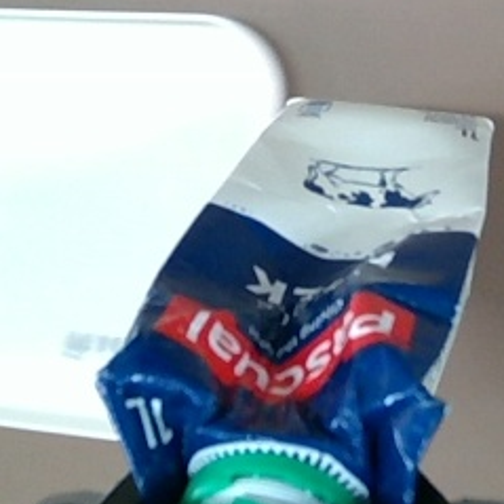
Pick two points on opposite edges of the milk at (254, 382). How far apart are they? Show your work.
True span ≈ 5.3 cm
Edge pixels: (112, 356), (441, 418)
Span in the image = √((441 − 112)² + (418 − 356)²) = 335 px
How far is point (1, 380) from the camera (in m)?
0.444
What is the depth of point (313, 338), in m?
0.138
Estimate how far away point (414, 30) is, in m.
0.359
